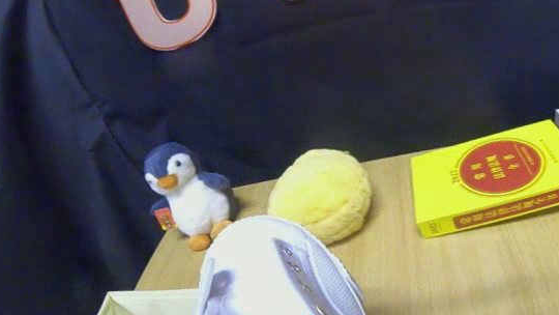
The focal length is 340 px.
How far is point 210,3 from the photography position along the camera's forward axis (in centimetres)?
65.4

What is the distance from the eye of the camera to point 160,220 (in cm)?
65.6

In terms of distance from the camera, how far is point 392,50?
59.7 cm

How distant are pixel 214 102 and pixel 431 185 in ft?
1.839

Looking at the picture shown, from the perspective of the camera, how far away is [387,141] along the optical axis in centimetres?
72.0

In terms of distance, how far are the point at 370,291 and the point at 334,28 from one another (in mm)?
533

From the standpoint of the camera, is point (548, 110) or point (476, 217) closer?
point (476, 217)

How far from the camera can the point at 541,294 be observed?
0.271 metres

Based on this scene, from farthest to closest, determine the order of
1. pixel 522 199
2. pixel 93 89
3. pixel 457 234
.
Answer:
pixel 93 89
pixel 457 234
pixel 522 199

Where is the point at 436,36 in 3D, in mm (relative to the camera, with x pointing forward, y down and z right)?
(549, -268, 274)

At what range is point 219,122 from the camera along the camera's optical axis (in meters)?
0.850

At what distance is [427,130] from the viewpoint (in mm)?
672

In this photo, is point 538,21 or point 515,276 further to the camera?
point 538,21

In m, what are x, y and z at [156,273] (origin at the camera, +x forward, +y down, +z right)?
(0.638, 0.258, -0.267)

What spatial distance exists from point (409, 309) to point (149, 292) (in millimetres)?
305

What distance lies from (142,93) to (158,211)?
1.360 ft

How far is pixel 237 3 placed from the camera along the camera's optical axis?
2.093 ft

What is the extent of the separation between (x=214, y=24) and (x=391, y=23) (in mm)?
368

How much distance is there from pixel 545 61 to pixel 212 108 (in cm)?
74.8

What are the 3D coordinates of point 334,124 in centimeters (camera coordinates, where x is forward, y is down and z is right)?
(74.2, -8.4, 12.0)

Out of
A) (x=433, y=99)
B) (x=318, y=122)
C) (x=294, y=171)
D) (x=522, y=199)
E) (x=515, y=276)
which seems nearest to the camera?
(x=515, y=276)

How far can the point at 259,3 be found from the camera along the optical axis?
625 millimetres

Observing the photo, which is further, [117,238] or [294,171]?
[117,238]
